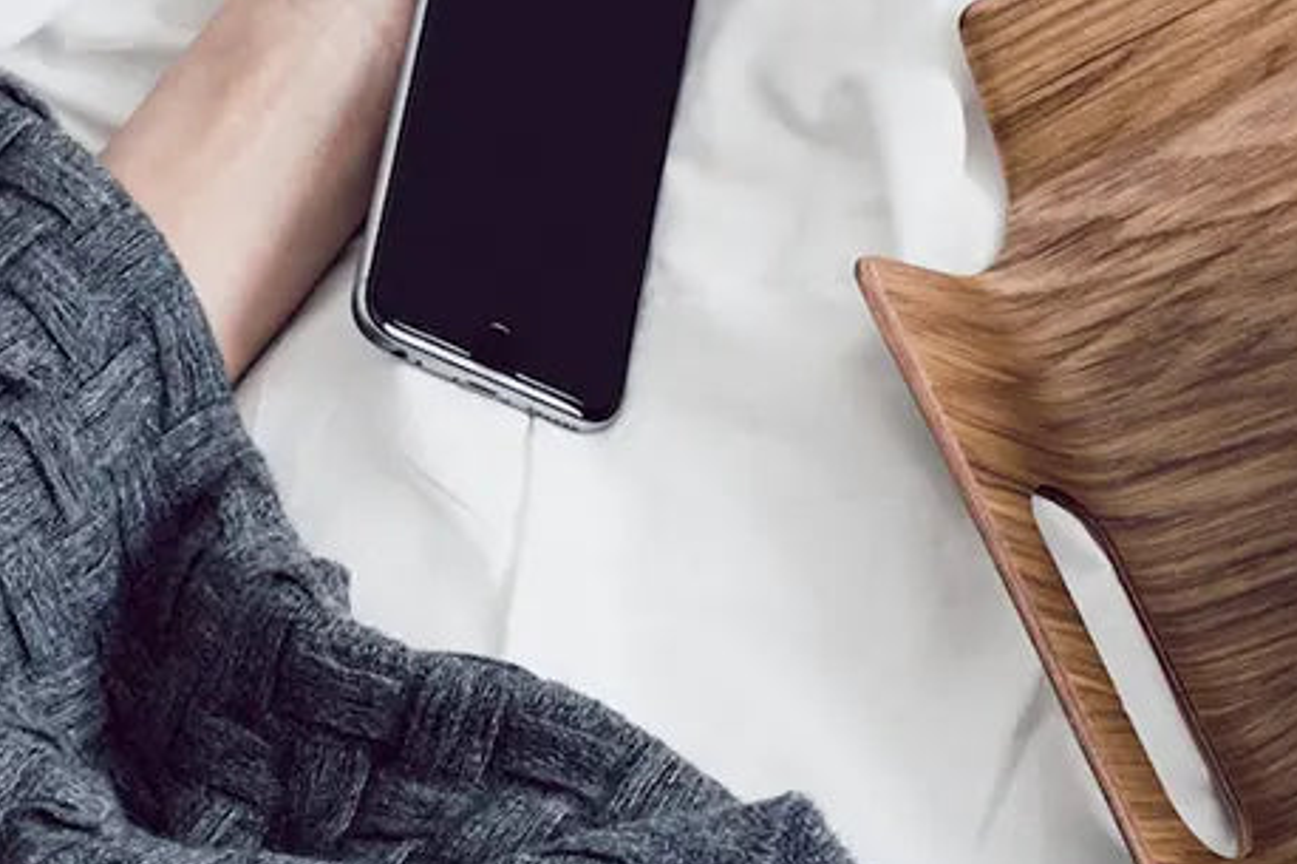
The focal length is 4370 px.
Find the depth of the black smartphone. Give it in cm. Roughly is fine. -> 108
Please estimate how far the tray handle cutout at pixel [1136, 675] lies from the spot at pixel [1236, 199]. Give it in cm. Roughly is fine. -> 11
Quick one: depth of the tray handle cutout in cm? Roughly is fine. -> 98
